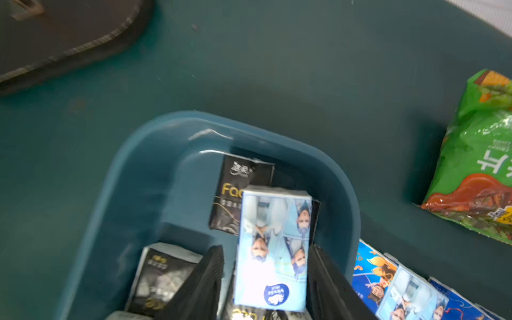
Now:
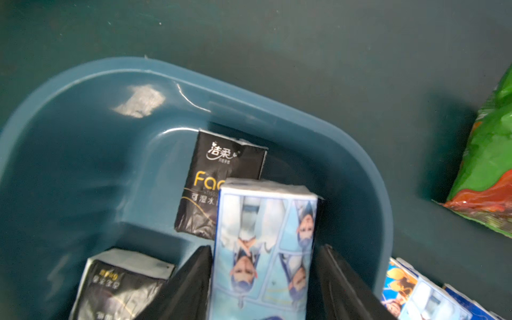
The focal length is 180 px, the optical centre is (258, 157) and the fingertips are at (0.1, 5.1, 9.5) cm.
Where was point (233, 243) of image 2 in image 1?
[252, 229]
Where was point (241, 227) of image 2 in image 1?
[257, 217]
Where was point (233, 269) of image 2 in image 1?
[252, 247]
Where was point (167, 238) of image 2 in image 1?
[198, 235]
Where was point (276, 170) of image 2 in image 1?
[281, 179]
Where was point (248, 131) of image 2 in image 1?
[259, 152]
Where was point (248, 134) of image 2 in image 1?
[260, 154]
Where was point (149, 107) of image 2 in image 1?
[189, 138]
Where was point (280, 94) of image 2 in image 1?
[284, 124]
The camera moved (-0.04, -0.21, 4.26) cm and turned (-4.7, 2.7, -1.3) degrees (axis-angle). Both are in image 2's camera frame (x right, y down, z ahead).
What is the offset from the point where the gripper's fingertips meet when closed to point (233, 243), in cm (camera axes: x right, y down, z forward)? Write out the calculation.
Same point in image 1: (252, 229)
Lens distortion: small
Corrected for the turn = (252, 229) rotated by (4.7, -2.7, 1.3) degrees = (242, 212)
Parallax in y = 212 − 243 = -31 px
Pixels from centre = 212 − 157 = 55 px
Depth = (focal length × move down − pixels from centre × move ahead) ÷ parallax = (180 × (-0.21) − 55 × 4.26) ÷ (-31) = (-37.8 − 234.3) ÷ (-31) = -272.1 ÷ (-31) = 8.8 cm
Right of the camera ≈ -1.2 cm
Down from the camera ≈ 3.9 cm
Offset = (right, down, depth) − fingertips = (-1.2, 3.9, 8.8) − (0.1, 5.1, 9.5) = (-1.3, -1.2, -0.7) cm
Would closing now pinch that exact spot? maybe
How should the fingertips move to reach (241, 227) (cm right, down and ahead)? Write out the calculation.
Same point in image 1: (257, 217)
Lens distortion: small
Corrected for the turn = (257, 217) rotated by (4.7, -2.7, 1.3) degrees = (247, 201)
Parallax in y = 201 − 227 = -26 px
Pixels from centre = 201 − 157 = 44 px
Depth = (focal length × move down − pixels from centre × move ahead) ÷ parallax = (180 × (-0.21) − 44 × 4.26) ÷ (-26) = (-37.8 − 187.44) ÷ (-26) = -225.24 ÷ (-26) = 8.7 cm
Right of the camera ≈ -0.8 cm
Down from the camera ≈ 3.1 cm
Offset = (right, down, depth) − fingertips = (-0.8, 3.1, 8.7) − (0.1, 5.1, 9.5) = (-0.9, -2.0, -0.8) cm
Would closing now pinch that exact spot? no
